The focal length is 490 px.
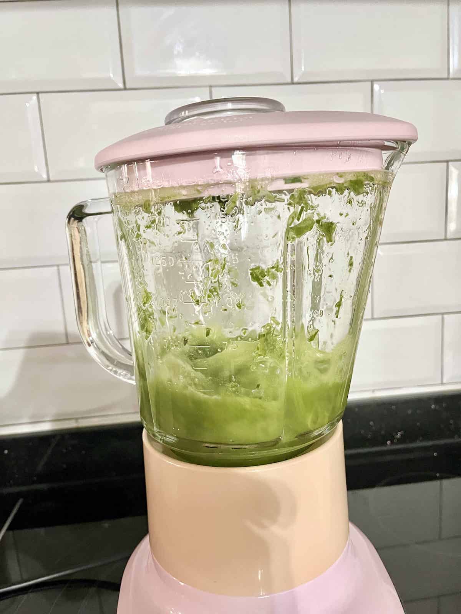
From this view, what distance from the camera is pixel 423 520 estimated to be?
597 mm

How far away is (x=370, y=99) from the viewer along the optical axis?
644mm

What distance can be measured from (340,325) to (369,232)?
80 millimetres

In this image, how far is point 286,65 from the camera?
625mm

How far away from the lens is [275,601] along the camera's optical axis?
372mm

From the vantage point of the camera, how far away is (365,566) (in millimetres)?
424

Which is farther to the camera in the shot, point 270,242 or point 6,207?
point 6,207

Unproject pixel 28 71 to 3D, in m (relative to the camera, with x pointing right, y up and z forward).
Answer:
(-0.25, 0.29, 0.60)

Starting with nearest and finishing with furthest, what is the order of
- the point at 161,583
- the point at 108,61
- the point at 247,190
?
the point at 247,190 < the point at 161,583 < the point at 108,61

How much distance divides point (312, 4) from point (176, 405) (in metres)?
0.53

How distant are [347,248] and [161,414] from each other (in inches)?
8.1

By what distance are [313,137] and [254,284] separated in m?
0.12

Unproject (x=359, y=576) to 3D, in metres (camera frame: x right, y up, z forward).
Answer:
(0.11, -0.23, 0.41)

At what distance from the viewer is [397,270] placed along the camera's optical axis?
27.3 inches

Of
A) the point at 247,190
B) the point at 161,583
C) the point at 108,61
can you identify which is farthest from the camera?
the point at 108,61

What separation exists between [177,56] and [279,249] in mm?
379

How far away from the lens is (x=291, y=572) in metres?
0.38

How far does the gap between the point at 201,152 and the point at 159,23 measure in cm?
38

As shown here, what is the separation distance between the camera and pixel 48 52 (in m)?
0.59

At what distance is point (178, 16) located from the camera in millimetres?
600

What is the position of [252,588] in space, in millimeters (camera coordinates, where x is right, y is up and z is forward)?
(17, -216, 373)

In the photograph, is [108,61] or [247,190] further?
[108,61]
